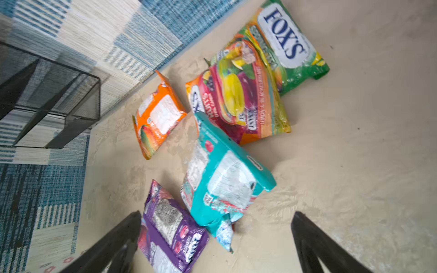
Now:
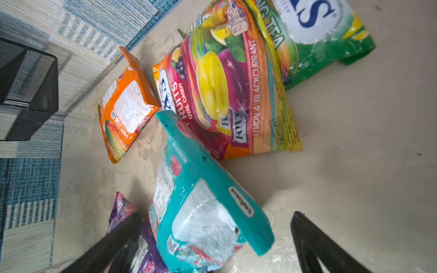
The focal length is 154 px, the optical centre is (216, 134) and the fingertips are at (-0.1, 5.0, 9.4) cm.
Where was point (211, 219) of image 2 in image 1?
[234, 179]
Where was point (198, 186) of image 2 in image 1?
[226, 155]
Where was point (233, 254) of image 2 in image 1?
[250, 203]
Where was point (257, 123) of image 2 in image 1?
[263, 116]
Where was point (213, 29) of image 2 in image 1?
[233, 60]
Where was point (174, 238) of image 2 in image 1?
[209, 193]
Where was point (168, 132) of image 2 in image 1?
[204, 125]
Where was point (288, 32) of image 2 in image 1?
[279, 61]
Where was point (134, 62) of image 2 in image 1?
[166, 81]
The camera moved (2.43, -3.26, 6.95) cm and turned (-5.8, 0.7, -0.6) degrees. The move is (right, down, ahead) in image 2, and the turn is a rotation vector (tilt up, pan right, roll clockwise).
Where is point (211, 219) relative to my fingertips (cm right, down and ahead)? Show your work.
Match in image 1: (234, 179)
Lens distortion: small
Corrected for the turn = (234, 179) rotated by (5.8, -0.7, 0.6) degrees = (231, 163)
Parallax in y = 163 − 219 = -56 px
Pixels from centre = 163 − 134 = 29 px
Depth = (focal length × move down − pixels from centre × move ahead) / parallax = (154 × (-3.26) − 29 × 6.95) / (-56) = (-502.04 − 201.55) / (-56) = -703.59 / (-56) = 12.6 cm
Right of the camera ≈ -0.4 cm
Down from the camera ≈ 6.5 cm
From the fingertips = (right, down, depth) − fingertips = (-0.4, 6.5, 12.6) − (-0.1, 5.0, 9.4) = (-0.3, 1.5, 3.2) cm
Between the fingers? no
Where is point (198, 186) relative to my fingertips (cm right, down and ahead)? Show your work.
Match in image 1: (226, 155)
Lens distortion: small
Corrected for the turn = (226, 155) rotated by (5.8, -0.7, 0.6) degrees = (224, 139)
Parallax in y = 139 − 186 = -47 px
Pixels from centre = 139 − 134 = 5 px
Depth = (focal length × move down − pixels from centre × move ahead) / parallax = (154 × (-3.26) − 5 × 6.95) / (-47) = (-502.04 − 34.75) / (-47) = -536.79 / (-47) = 11.4 cm
Right of the camera ≈ -1.3 cm
Down from the camera ≈ 3.6 cm
From the fingertips = (right, down, depth) − fingertips = (-1.3, 3.6, 11.4) − (-0.1, 5.0, 9.4) = (-1.2, -1.4, 2.0) cm
Between the fingers? no
